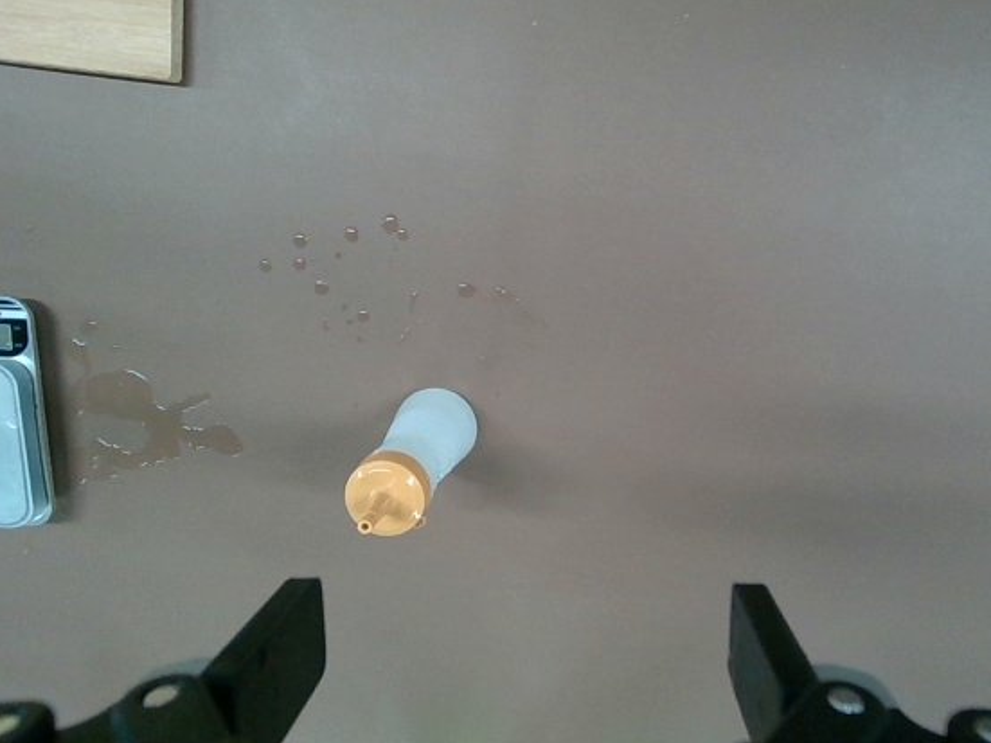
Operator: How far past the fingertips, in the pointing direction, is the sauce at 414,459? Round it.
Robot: 0.30 meters
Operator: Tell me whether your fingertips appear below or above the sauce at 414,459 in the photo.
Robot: below
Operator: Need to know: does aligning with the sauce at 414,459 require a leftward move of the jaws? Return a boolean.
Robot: true
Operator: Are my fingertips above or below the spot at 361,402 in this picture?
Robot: below
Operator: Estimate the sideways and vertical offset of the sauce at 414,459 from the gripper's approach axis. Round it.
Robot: 0.10 meters left; 0.05 meters down
